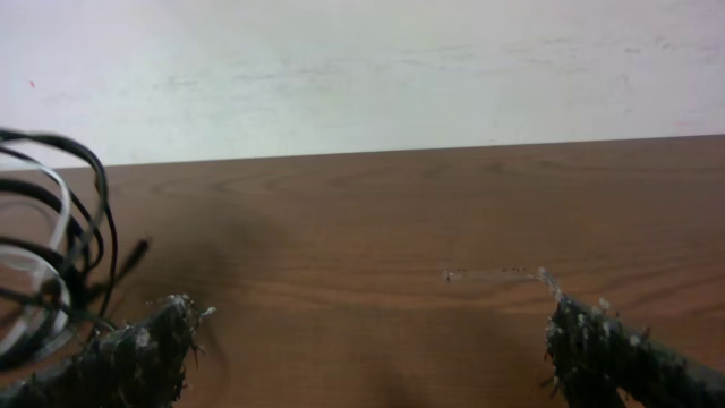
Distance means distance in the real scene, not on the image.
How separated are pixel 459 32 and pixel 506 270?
0.35 m

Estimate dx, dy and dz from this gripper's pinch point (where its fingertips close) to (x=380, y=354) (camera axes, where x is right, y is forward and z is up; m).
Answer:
(0.017, 0.192, -0.084)

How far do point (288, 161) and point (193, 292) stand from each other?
1.020ft

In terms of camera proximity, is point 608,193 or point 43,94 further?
point 43,94

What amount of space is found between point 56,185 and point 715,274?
3.035 ft

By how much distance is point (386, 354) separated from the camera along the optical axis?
286mm

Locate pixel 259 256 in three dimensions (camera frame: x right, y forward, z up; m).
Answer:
(-0.111, 0.412, -0.061)

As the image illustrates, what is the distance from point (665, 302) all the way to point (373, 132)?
435mm

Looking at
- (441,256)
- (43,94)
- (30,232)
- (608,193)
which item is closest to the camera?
(441,256)

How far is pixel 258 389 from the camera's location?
27.2 cm

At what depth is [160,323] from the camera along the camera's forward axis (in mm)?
87

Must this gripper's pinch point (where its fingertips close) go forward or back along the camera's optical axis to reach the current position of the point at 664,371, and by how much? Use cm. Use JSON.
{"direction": "back", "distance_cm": 3.5}

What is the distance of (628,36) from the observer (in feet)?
1.62

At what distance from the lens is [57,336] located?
1.121 feet

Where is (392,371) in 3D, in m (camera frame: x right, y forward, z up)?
(0.025, 0.272, -0.126)

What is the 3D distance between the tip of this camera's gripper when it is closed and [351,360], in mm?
209

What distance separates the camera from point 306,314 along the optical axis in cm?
33.1

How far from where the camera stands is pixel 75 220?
1.756 ft

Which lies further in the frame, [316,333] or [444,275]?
[444,275]

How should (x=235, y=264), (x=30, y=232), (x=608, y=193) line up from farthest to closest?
(x=30, y=232) → (x=608, y=193) → (x=235, y=264)

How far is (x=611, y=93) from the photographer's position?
0.53 m

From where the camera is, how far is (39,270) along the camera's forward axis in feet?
1.43

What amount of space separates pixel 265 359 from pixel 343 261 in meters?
0.13

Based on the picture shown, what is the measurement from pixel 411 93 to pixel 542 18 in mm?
201

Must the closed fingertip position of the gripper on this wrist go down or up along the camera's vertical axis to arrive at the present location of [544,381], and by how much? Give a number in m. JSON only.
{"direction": "down", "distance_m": 0.089}

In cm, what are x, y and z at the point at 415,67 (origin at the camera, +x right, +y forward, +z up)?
(8.5, 55.2, 20.3)

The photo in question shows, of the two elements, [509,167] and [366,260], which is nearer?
[366,260]
